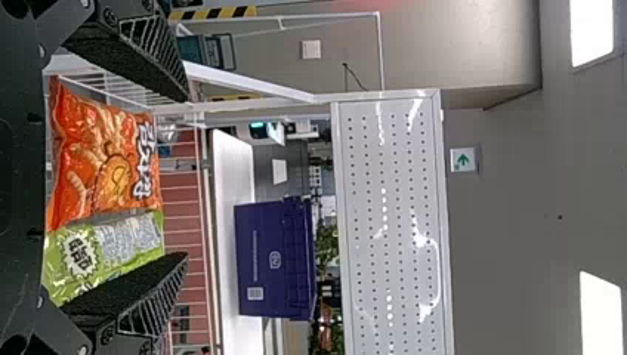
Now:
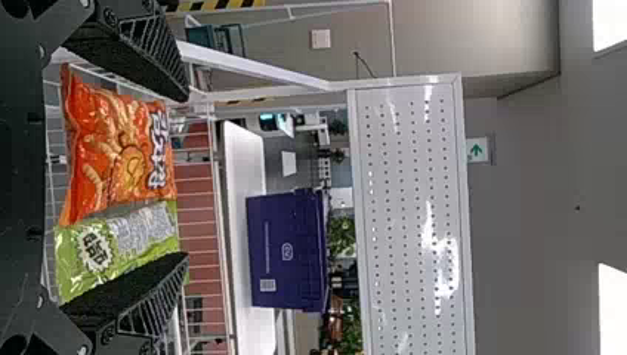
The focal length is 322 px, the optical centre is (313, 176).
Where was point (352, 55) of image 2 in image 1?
[341, 66]
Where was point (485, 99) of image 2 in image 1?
[472, 110]
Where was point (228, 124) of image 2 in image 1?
[217, 134]
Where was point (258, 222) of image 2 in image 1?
[246, 230]
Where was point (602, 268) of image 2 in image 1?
[583, 275]
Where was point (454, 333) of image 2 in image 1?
[434, 339]
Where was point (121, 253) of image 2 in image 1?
[106, 260]
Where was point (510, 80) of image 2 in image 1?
[495, 92]
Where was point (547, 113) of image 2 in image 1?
[530, 124]
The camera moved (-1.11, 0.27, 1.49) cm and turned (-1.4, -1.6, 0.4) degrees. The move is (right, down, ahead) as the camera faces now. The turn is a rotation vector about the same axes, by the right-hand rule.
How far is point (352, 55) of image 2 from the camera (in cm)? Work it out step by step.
Match in image 1: (341, 66)
Lens distortion: small
With the camera's turn undone = (341, 66) rotated by (1.4, 1.6, -0.4) degrees = (350, 57)
Disparity in x = 350 - 352 = -2 px, too small to triangulate
Depth by eye ≈ 216.7 cm
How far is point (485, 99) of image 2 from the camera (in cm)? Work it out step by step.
Match in image 1: (472, 110)
Lens distortion: small
With the camera's turn undone = (472, 110) rotated by (1.4, 1.6, -0.4) degrees = (484, 100)
Disparity in x = 484 - 485 = -1 px, too small to triangulate
Depth by eye ≈ 292.6 cm
